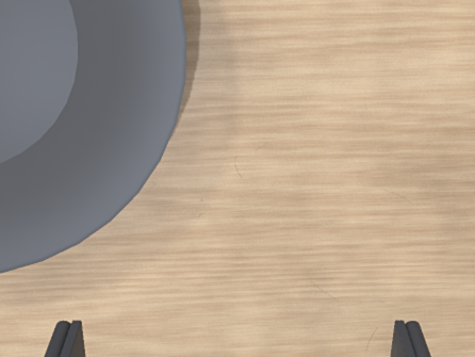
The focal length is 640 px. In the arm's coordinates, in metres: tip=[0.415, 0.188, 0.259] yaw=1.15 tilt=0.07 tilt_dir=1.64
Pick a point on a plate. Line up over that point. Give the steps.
Plate: pixel (34, 53)
Going straight down, the gripper lands at: (218, 60)
Gap right in the image ≈ -0.086 m
Gap up in the image ≈ 0.005 m
Image right, in the arm's axes = (cos(yaw), sin(yaw)) = (cos(1.15), sin(1.15)) = (0.408, 0.913)
Image up, in the arm's axes = (-sin(yaw), cos(yaw)) = (-0.913, 0.408)
Move = gap right × image right + gap up × image up = -0.086 × (0.408, 0.913) + 0.005 × (-0.913, 0.408) = (-0.040, -0.076) m
Target = tip + move = (0.415, 0.188) + (-0.040, -0.076) = (0.375, 0.112) m
Distance to move = √((-0.040)² + (-0.076)²) = 0.086 m
Already lined up (within 0.02 m)? 0.086 ≥ 0.02, so no
